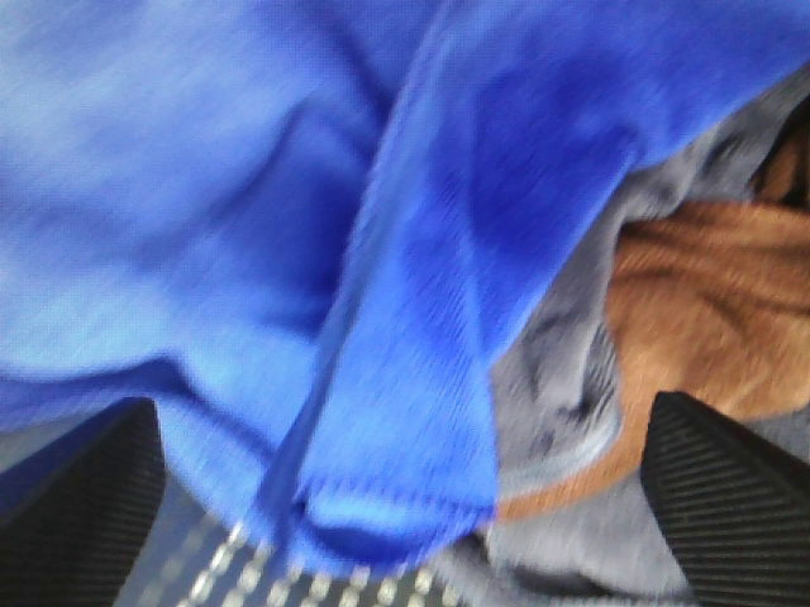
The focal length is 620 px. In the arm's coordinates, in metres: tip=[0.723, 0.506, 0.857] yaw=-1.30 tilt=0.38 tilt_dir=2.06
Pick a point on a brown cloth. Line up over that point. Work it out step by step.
Brown cloth: pixel (709, 304)
Where the gripper would land: (462, 334)
Offset right in the image ≈ 0.057 m
Offset up in the image ≈ 0.005 m
Image right, in the arm's axes = (cos(yaw), sin(yaw)) = (cos(-1.30), sin(-1.30)) = (0.267, -0.964)
Image up, in the arm's axes = (-sin(yaw), cos(yaw)) = (0.964, 0.267)
Move = offset right * image right + offset up * image up = 0.057 * (0.267, -0.964) + 0.005 * (0.964, 0.267) = (0.020, -0.054) m
Goal = tip + move = (0.723, 0.506) + (0.020, -0.054) = (0.743, 0.452) m
Distance to move = sqrt(0.020^2 + (-0.054)^2) = 0.058 m
Lined up before moving (within 0.02 m)? 0.058 >= 0.02, so no
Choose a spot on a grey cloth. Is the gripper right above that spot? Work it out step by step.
Grey cloth: pixel (570, 367)
Where the gripper would land: (462, 334)
Offset right in the image ≈ 0.026 m
Offset up in the image ≈ -0.014 m
Image right, in the arm's axes = (cos(yaw), sin(yaw)) = (cos(-1.30), sin(-1.30)) = (0.267, -0.964)
Image up, in the arm's axes = (-sin(yaw), cos(yaw)) = (0.964, 0.267)
Move = offset right * image right + offset up * image up = 0.026 * (0.267, -0.964) + (-0.014) * (0.964, 0.267) = (-0.007, -0.029) m
Goal = tip + move = (0.723, 0.506) + (-0.007, -0.029) = (0.716, 0.477) m
Distance to move = sqrt((-0.007)^2 + (-0.029)^2) = 0.030 m
Lined up (within 0.02 m)? 0.030 >= 0.02, so no
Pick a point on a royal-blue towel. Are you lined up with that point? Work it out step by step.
Royal-blue towel: pixel (253, 202)
Where the gripper would land: (462, 334)
Offset right in the image ≈ -0.055 m
Offset up in the image ≈ 0.029 m
Image right, in the arm's axes = (cos(yaw), sin(yaw)) = (cos(-1.30), sin(-1.30)) = (0.267, -0.964)
Image up, in the arm's axes = (-sin(yaw), cos(yaw)) = (0.964, 0.267)
Move = offset right * image right + offset up * image up = -0.055 * (0.267, -0.964) + 0.029 * (0.964, 0.267) = (0.013, 0.061) m
Goal = tip + move = (0.723, 0.506) + (0.013, 0.061) = (0.736, 0.567) m
Distance to move = sqrt(0.013^2 + 0.061^2) = 0.062 m
Lined up (within 0.02 m)? 0.062 >= 0.02, so no
